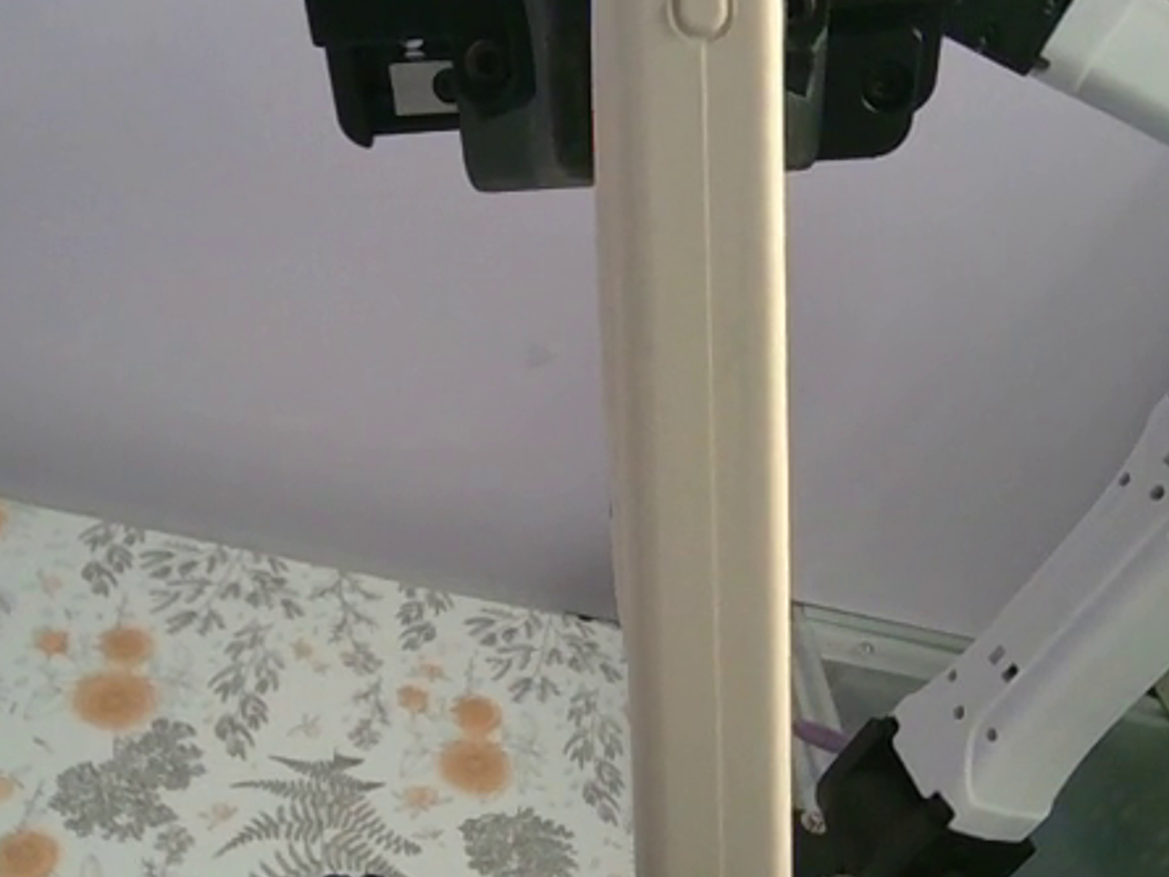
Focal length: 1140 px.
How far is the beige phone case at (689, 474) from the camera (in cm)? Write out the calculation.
Physical span: about 1.2 cm
Opposite edges: (612, 475), (786, 474)
Span in pixels = sqrt((786 - 612)^2 + (475 - 474)^2) = 174 px
Distance from the camera = focal length * physical span / span in pixels = 1140 * 1.2 / 174 = 7.9 cm
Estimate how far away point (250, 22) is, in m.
0.61
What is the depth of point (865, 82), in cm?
18.1
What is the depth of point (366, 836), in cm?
57.6
